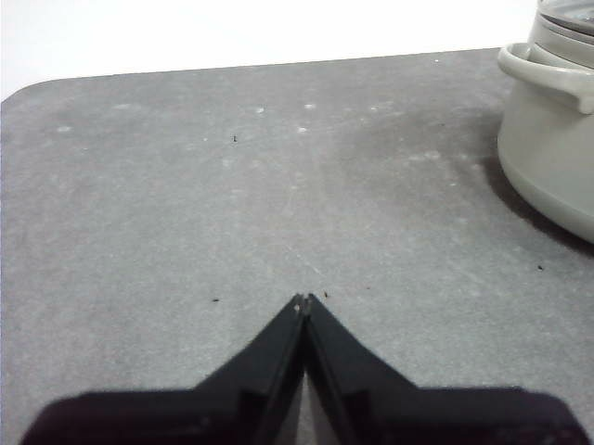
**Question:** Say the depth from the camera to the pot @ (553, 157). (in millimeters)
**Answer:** 279 millimeters

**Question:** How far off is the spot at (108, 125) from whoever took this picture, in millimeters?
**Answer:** 508 millimeters

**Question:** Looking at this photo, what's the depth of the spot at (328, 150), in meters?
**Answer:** 0.434 meters

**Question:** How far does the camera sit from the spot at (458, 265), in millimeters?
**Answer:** 289 millimeters

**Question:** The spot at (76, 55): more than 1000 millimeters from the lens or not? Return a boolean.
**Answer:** false

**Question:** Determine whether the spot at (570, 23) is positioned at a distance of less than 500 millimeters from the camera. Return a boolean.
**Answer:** true

